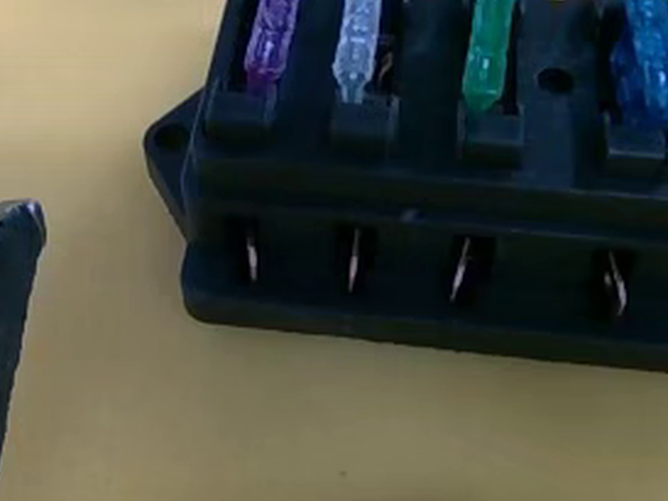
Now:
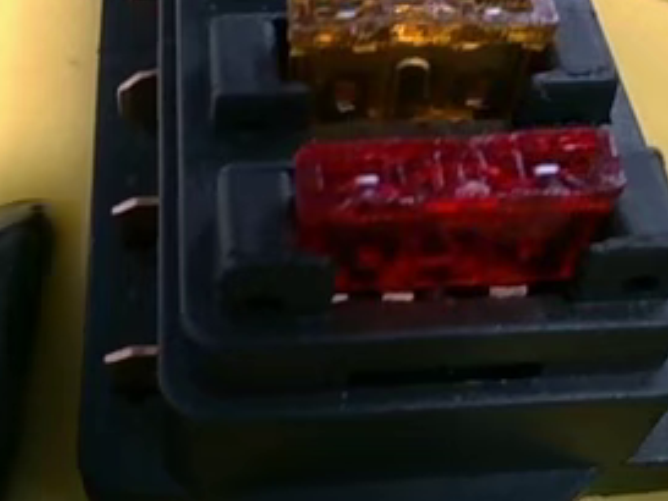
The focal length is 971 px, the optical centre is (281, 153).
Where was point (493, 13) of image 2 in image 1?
moved
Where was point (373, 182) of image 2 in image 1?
moved
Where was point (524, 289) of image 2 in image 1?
moved
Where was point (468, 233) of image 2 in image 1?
moved
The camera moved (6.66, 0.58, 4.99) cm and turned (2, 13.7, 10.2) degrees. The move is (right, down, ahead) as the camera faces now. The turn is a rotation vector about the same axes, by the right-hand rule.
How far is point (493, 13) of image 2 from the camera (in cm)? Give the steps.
Same point in image 1: it moved, so can't triangulate
Depth by eye ≈ 8.4 cm
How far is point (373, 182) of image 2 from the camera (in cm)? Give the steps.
Same point in image 1: it moved, so can't triangulate
Depth by eye ≈ 7.0 cm
